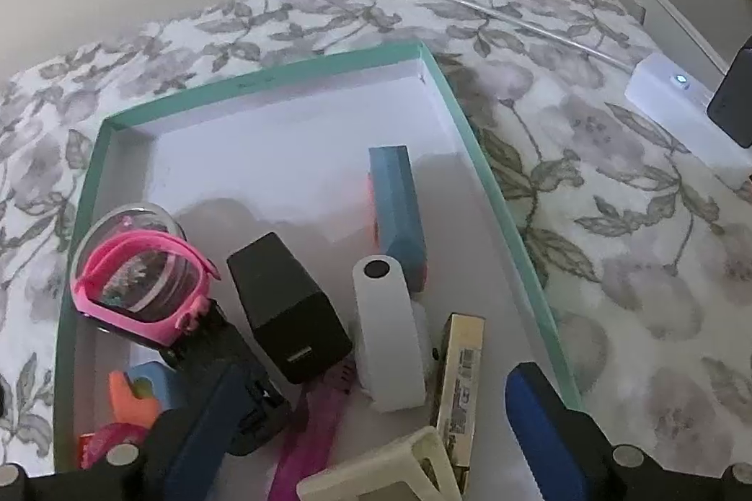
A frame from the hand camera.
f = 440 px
1. How long is the black charger cube at 292,320 at its longest point in cm? Just the number.
6.2
2. For a two-finger grasp, how wide is the black charger cube at 292,320 in cm? Just the number.
2.9
3. Work out how far the pink watch at 120,249 is from the black charger cube at 292,320. [cm] Just the number.
9.0
